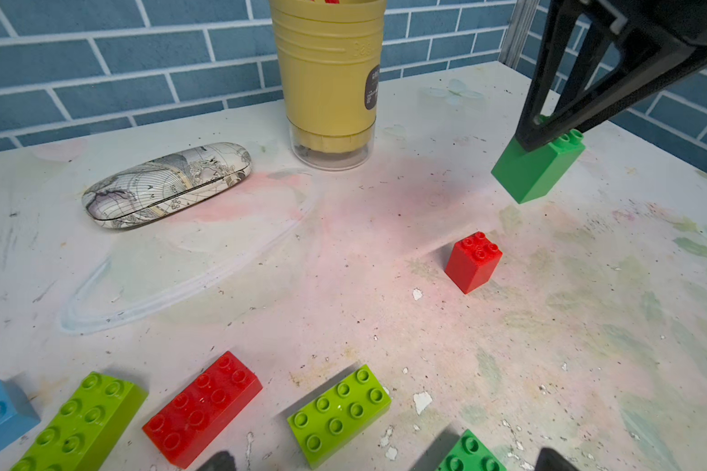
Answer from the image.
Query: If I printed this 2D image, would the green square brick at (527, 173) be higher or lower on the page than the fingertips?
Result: Higher.
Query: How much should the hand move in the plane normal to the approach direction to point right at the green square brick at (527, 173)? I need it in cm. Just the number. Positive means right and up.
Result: +9.3, +5.7
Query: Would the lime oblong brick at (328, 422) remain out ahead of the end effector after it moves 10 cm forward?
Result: No.
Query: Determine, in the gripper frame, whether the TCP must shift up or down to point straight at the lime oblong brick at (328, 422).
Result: down
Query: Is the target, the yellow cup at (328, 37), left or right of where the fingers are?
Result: left
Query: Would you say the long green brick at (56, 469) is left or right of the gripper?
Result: left
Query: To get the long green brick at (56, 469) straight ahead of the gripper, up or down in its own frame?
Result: down
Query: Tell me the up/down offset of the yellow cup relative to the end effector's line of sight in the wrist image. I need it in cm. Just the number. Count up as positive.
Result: +14.8
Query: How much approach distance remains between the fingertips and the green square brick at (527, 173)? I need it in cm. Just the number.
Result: 14.2
